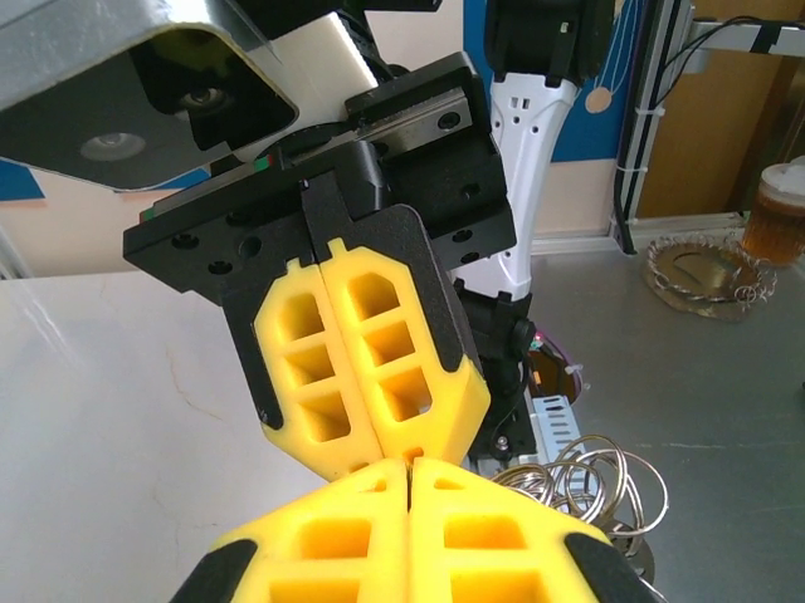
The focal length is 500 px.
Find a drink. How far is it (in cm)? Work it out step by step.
Location: (775, 229)
Opposite edges: (773, 166), (773, 263)
Apparent span = 263 − 166 = 97 px
Physical span ≈ 13.6 cm
Distance from the camera = focal length × physical span / apparent span = 500 × 13.6 / 97 = 70.1 cm
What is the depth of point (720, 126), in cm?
91.5
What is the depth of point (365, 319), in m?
0.116
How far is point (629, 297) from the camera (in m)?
0.679
